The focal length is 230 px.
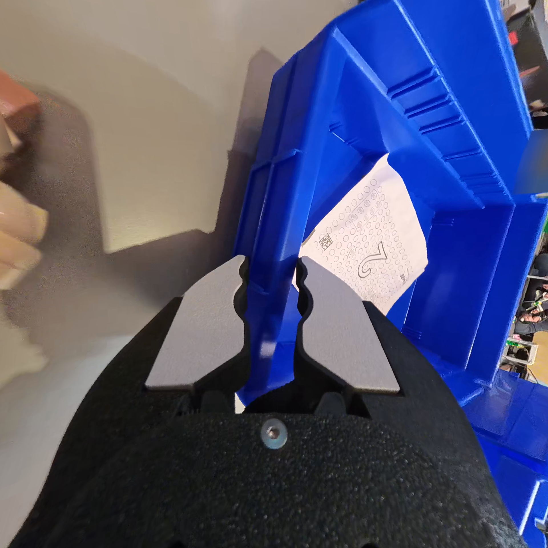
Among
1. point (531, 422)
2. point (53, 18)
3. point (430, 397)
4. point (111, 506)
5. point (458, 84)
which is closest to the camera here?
point (111, 506)

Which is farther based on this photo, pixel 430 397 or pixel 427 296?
pixel 427 296

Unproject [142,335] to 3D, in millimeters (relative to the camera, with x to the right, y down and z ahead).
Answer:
(-44, 20, 77)

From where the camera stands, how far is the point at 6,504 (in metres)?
0.139

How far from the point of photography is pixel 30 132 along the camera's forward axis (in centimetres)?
11.6

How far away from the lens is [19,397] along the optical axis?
0.436 ft

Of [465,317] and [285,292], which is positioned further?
[465,317]

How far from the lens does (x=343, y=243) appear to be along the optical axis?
0.678 ft

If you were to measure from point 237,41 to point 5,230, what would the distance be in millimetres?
183

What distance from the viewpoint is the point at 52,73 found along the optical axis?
117 mm

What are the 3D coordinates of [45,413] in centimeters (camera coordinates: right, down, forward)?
(-14.0, 8.6, 14.1)

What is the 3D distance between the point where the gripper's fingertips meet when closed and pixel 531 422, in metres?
0.340

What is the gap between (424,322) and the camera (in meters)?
0.313

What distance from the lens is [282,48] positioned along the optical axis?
0.596 ft

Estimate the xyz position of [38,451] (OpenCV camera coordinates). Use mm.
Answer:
(-146, 110, 143)

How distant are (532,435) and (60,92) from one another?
45.6cm

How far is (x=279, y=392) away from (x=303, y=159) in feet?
0.448

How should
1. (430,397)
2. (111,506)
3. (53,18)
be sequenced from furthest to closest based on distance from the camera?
1. (53,18)
2. (430,397)
3. (111,506)

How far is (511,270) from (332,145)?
0.247 m

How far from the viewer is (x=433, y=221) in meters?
0.317

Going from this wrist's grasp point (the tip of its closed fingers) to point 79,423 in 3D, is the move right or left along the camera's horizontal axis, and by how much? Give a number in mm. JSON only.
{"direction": "left", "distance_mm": 45}

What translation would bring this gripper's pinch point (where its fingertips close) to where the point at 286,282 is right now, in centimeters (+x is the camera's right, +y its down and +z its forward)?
(0.7, 1.4, -1.5)

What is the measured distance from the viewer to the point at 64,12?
4.54 inches

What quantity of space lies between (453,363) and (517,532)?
12.05 inches

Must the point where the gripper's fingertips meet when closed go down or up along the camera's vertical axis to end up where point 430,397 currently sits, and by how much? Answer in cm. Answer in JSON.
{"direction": "down", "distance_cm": 4.2}

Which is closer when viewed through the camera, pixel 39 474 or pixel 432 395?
pixel 432 395

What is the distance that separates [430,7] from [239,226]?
139 mm
